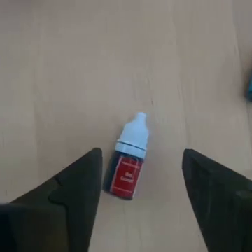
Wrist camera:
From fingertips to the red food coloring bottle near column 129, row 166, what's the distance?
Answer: 0.7 inches
